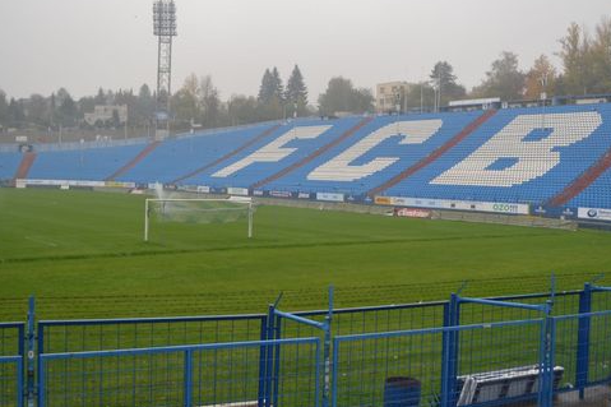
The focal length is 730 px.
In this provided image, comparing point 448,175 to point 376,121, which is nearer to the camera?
point 448,175

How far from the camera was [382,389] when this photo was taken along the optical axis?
958 centimetres

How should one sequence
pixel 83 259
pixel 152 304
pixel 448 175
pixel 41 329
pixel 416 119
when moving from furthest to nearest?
pixel 416 119, pixel 448 175, pixel 83 259, pixel 152 304, pixel 41 329

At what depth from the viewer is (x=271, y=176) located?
65314 mm

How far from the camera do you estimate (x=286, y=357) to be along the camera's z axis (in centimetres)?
1045

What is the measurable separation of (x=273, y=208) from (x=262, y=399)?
145 ft

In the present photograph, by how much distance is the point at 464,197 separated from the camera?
4832 cm

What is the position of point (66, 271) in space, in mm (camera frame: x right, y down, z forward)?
(-6979, 1970, 21821)

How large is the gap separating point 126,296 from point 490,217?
31.3m

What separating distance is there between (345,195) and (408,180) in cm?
491

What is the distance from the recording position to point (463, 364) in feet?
35.8

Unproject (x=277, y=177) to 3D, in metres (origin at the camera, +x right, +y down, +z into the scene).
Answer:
(-2.45, -2.24, 64.43)

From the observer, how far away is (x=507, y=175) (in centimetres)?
5039

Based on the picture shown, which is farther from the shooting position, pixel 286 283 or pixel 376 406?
pixel 286 283

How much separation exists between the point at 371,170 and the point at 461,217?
585 inches

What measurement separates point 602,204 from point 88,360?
36592 mm

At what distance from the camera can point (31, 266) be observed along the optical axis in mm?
22667

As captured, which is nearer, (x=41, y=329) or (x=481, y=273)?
(x=41, y=329)

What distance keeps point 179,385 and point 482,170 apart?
45.3 m

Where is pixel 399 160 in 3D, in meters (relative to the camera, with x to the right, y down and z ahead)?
(7.77, -3.57, 60.15)

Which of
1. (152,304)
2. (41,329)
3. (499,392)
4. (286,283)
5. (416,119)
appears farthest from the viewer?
(416,119)

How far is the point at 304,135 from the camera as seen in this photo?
75.2 m

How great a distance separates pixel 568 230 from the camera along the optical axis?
39.1 metres
